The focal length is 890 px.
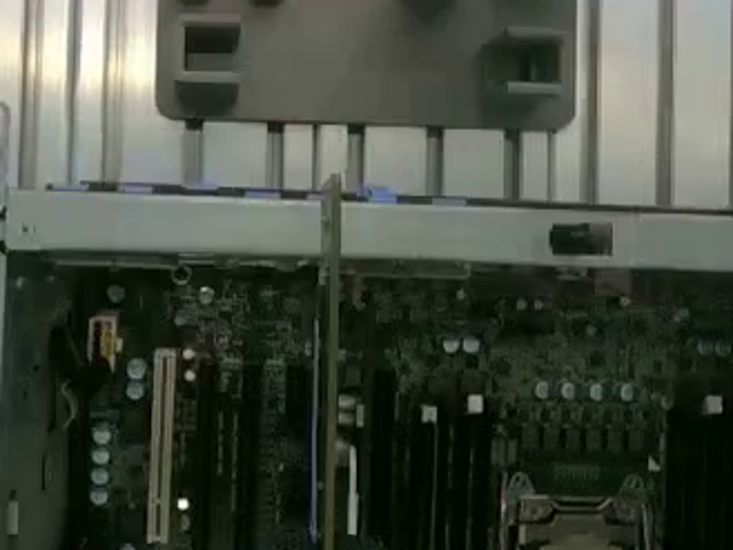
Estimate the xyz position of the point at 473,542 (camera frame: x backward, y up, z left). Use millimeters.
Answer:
(-427, -125, -49)

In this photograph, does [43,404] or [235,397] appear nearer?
[43,404]

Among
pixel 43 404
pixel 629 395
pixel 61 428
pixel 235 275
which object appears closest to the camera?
pixel 43 404

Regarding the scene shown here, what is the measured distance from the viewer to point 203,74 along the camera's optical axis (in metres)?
0.38

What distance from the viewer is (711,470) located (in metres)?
0.45

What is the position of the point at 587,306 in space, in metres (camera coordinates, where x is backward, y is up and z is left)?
(-0.437, -0.014, -0.104)

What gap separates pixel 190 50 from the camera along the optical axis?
40.2cm

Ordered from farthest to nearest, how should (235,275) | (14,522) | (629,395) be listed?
(629,395) > (235,275) > (14,522)

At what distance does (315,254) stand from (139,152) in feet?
0.62

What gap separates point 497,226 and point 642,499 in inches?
9.00

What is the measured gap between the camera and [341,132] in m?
0.43

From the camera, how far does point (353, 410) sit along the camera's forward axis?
414mm

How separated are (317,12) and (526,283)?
0.539 feet

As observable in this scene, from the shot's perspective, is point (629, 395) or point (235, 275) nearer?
point (235, 275)

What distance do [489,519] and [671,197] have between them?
0.611 ft

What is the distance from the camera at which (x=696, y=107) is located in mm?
467

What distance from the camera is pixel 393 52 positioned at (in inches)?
17.00

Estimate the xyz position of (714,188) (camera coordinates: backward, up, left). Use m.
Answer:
(-0.469, 0.045, -0.176)

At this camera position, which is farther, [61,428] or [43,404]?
[61,428]

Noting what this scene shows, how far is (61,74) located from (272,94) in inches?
4.04

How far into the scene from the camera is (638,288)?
0.44m

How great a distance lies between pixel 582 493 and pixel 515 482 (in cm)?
3.3

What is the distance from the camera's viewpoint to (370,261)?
0.28 m
